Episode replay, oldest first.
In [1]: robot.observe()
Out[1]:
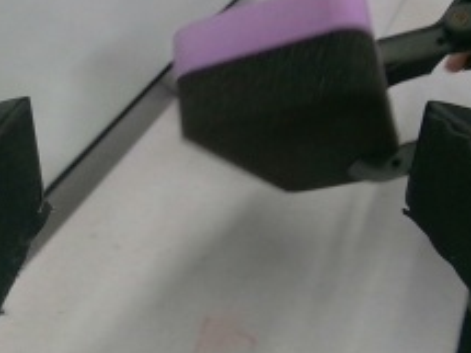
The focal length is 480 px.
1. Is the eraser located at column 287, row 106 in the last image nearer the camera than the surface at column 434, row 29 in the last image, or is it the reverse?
The eraser located at column 287, row 106 in the last image
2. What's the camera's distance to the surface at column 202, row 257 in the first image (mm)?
220 mm
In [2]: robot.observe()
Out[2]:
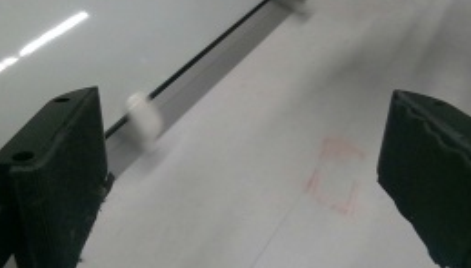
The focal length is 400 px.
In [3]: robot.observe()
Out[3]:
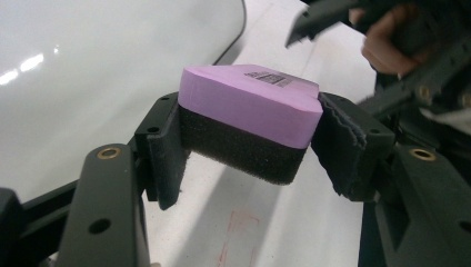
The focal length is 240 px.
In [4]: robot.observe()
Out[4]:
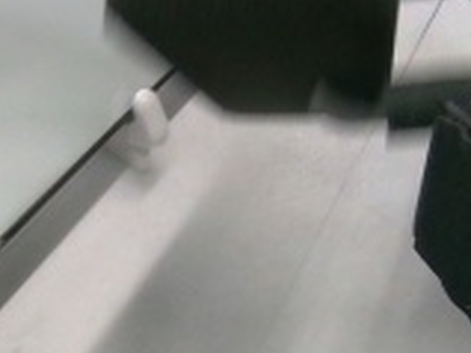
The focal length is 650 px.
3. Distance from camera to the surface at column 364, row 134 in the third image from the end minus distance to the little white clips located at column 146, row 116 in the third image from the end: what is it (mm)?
59 mm
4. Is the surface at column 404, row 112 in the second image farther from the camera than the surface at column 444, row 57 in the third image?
No
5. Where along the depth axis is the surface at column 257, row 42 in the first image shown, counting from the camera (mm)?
140 mm
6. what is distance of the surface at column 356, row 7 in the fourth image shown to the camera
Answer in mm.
146 mm
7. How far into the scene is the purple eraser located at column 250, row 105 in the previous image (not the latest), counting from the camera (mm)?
79 mm
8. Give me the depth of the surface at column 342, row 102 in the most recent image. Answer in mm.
163 mm
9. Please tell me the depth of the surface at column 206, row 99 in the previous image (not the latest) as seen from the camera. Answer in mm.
83 mm
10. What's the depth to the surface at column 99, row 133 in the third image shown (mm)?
175 mm
